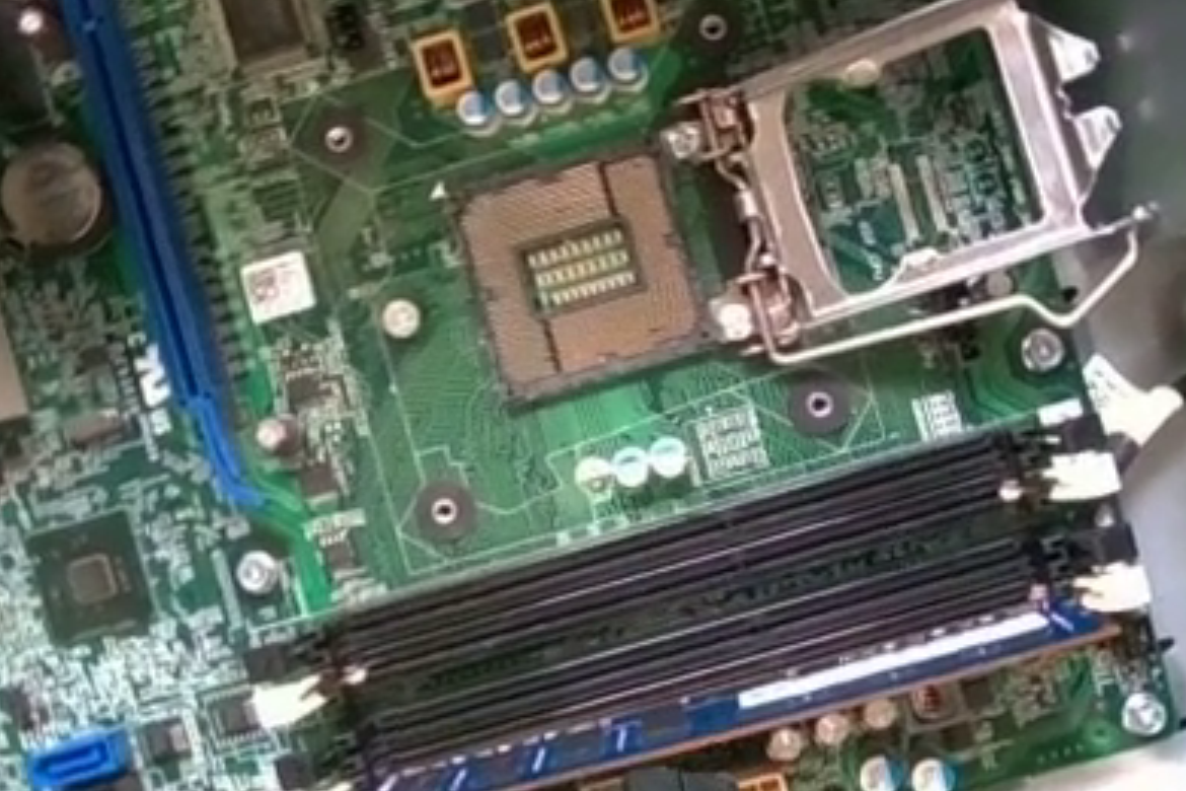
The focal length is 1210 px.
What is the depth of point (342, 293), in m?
0.233
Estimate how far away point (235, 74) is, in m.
0.233
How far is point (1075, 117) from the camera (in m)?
0.201
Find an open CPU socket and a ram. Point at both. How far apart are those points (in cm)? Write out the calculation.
Open CPU socket: pixel (579, 278), depth ≈ 23.0 cm
Ram: pixel (716, 722), depth ≈ 19.9 cm
Gap in the image plane ≈ 8.1 cm
Depth gap = 23.0 - 19.9 = 3.1 cm
Straight-line distance = √(gap in the image plane² + depth gap²) = √(8.1² + 3.1²) = 8.7 cm
